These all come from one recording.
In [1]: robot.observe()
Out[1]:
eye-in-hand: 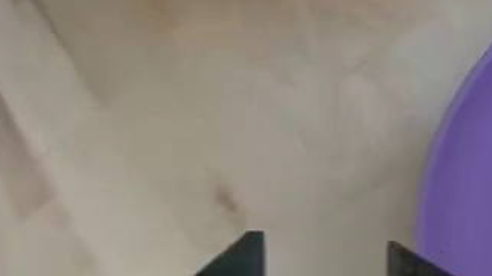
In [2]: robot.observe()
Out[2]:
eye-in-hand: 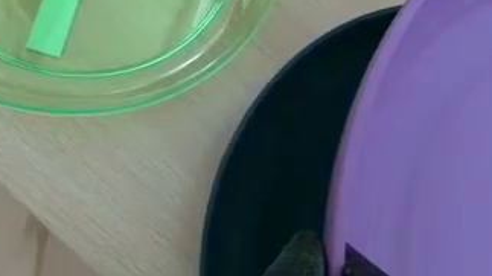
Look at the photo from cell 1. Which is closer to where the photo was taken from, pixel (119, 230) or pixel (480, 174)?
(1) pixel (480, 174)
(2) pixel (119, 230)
1
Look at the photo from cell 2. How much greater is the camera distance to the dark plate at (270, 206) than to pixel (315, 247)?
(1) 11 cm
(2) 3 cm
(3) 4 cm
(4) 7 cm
4
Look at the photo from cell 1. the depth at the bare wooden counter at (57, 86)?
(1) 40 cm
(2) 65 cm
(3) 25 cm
3
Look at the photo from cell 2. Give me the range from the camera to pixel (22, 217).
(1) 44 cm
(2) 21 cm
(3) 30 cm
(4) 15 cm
3
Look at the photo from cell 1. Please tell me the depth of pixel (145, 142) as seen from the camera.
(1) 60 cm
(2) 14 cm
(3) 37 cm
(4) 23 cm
4
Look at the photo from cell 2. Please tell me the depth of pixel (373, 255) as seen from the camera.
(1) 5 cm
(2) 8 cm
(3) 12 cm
3
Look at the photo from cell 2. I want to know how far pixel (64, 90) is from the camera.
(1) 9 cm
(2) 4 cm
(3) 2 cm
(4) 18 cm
4
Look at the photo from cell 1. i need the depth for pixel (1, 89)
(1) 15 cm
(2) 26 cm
2
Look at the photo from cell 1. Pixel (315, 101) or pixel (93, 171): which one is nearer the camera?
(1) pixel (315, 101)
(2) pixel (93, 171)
1
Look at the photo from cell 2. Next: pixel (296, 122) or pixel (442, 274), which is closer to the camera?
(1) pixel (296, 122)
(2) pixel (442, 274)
2
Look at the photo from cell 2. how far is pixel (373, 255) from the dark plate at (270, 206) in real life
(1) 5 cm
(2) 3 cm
1
